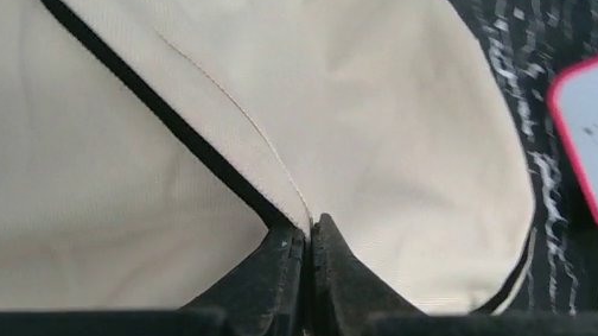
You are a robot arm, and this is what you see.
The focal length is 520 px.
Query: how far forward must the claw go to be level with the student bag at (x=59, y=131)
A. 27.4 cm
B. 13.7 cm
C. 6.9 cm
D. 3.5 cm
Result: C.
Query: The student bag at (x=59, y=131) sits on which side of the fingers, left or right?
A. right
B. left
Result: B.
